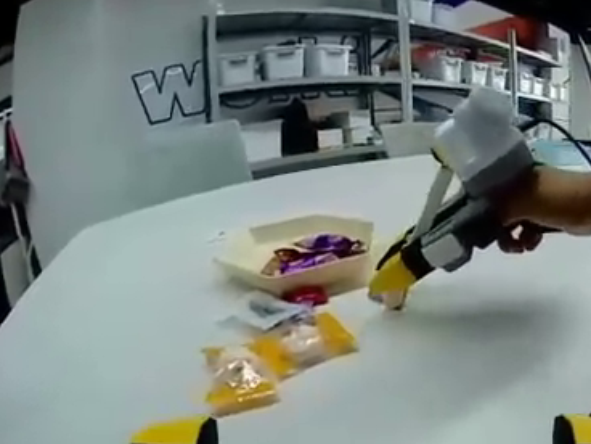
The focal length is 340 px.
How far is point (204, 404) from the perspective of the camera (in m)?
0.228

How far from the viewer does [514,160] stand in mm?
218

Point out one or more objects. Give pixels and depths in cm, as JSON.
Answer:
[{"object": "container", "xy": [291, 250], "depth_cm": 42.8}]

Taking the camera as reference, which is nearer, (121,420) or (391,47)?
(121,420)

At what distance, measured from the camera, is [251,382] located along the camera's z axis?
230 mm

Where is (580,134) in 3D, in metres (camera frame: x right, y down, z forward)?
(3.939, -1.483, 3.519)

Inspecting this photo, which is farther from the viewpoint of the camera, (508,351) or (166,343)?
(166,343)

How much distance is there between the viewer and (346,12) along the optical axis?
2.261 m

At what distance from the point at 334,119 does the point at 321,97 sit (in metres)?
0.270

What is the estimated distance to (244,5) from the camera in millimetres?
2488

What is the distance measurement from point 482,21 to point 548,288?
4.413m

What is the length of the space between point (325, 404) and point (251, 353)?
0.076 meters

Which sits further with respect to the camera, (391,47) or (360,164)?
(391,47)

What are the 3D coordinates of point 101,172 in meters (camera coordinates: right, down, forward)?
(-1.543, -0.426, 2.343)

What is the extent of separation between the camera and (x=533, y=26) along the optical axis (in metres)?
3.268

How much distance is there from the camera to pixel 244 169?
1.381 metres

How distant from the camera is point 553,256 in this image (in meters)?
0.353

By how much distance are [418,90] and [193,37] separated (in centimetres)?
212.0
